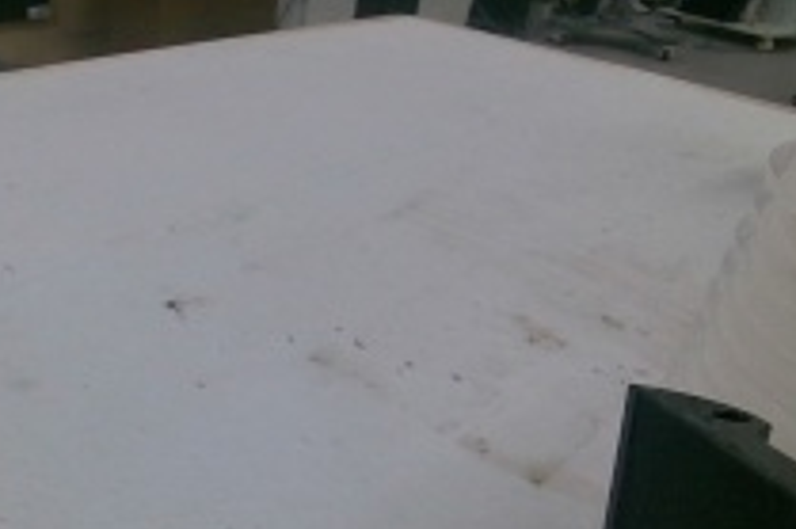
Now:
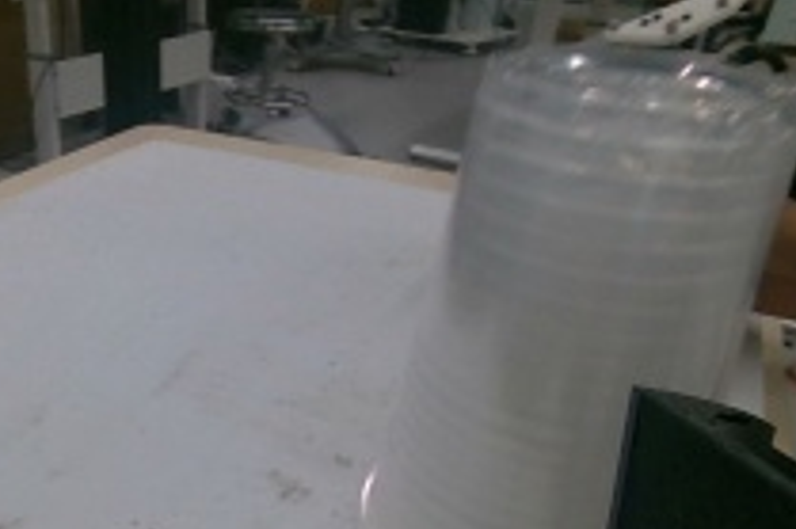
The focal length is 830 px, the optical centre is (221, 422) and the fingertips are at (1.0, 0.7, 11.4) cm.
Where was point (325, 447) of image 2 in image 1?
[589, 305]
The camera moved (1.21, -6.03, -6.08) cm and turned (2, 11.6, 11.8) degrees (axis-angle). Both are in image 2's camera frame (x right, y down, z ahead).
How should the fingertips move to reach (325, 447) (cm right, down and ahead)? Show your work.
Match in image 1: (589, 305)
Lens distortion: small
Without the rotation = (589, 305) rotated by (-2, -11.6, -11.8) degrees = (376, 289)
Disparity in y = 289 − 447 = -158 px
Pixels from centre = 289 − 422 = -133 px
Depth = (focal length × move down − pixels from centre × move ahead) ÷ disparity = (830 × (-6.03) − (-133) × (-6.08)) ÷ (-158) = (-5004.9 − 808.64) ÷ (-158) = -5813.54 ÷ (-158) = 36.8 cm
Right of the camera = (x − centre x) × depth ÷ focal length = (325 − 221) × 36.8 ÷ 830 = 4.6 cm
Down from the camera = (y − centre y) × depth ÷ focal length = (447 − 422) × 36.8 ÷ 830 = 1.1 cm
From the fingertips = (right, down, depth) − fingertips = (4.6, 1.1, 36.8) − (1.0, 0.7, 11.4) = (3.6, 0.4, 25.4) cm
Would the fingertips close on that exact spot? no
